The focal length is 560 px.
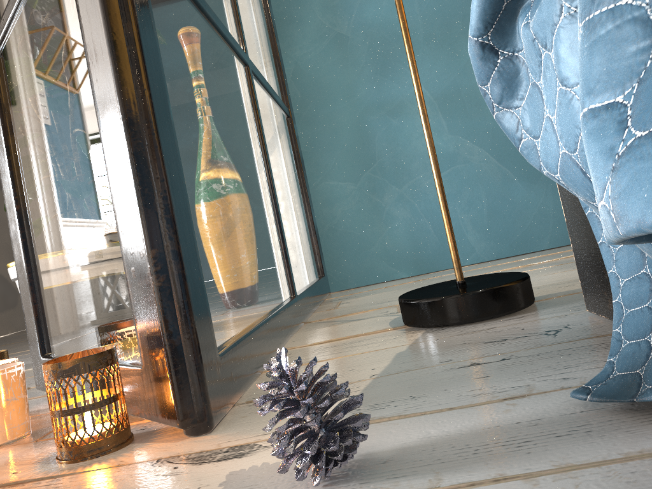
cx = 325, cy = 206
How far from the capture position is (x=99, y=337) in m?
0.79

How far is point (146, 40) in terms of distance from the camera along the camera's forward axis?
657mm

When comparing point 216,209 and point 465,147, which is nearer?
point 216,209

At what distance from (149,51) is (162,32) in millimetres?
116

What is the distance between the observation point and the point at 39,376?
3.43 ft

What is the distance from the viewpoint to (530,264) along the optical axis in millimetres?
1589

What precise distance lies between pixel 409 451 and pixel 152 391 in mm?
330

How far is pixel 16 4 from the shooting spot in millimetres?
899

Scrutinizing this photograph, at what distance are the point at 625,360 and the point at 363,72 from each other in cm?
165

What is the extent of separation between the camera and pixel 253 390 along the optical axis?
754 mm

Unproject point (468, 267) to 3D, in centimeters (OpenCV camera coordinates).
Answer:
(47, 20, 188)

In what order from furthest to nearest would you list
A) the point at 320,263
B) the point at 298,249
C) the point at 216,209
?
the point at 320,263 > the point at 298,249 > the point at 216,209

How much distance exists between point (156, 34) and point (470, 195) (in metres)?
1.44

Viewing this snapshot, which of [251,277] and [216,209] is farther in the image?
[251,277]

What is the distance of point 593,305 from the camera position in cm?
76

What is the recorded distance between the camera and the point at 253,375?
80cm

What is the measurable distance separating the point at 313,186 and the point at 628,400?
5.28ft

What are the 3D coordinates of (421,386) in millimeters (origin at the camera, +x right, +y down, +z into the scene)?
(103, 194, 605)

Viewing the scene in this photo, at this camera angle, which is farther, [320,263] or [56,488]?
[320,263]

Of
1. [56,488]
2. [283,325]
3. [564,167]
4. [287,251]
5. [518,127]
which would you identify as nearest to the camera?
[564,167]

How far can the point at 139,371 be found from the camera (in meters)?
0.66

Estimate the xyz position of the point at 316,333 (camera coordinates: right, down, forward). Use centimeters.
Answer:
(-2, 25, 111)

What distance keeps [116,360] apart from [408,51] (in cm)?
72
